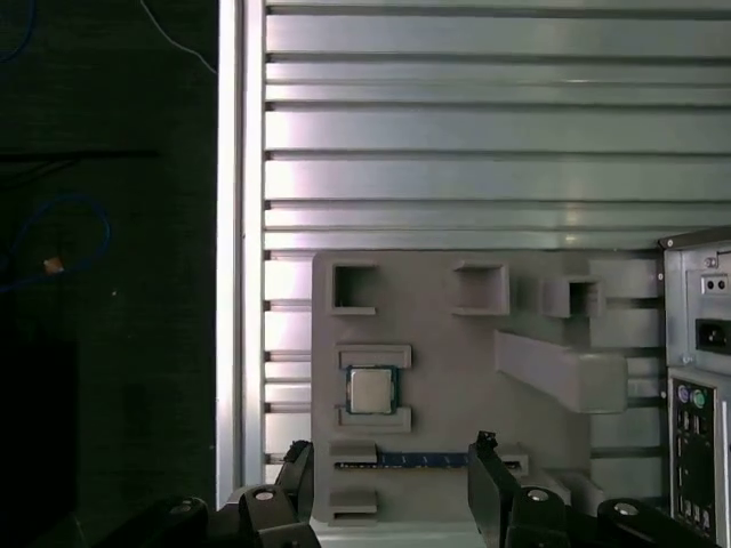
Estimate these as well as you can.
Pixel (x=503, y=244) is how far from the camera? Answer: 36.2 centimetres
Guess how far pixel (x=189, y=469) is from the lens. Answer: 119.0 centimetres
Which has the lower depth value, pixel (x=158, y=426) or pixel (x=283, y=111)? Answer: Pixel (x=283, y=111)
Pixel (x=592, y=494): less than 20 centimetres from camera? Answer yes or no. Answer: No
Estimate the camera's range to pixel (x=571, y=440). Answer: 35.2 centimetres
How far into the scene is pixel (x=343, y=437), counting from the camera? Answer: 34.7 centimetres
